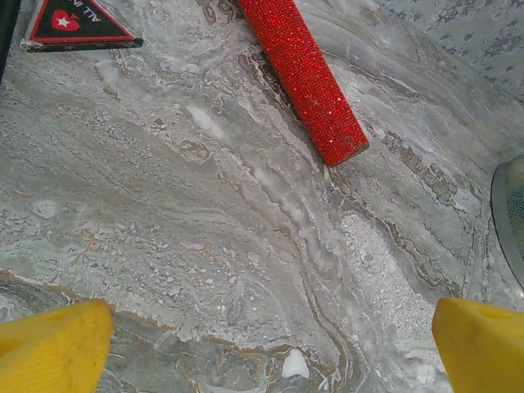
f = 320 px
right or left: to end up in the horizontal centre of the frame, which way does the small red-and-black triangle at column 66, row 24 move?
right
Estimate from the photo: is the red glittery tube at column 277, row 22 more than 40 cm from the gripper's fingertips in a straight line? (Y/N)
N
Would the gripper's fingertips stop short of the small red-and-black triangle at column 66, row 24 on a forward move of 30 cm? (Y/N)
N
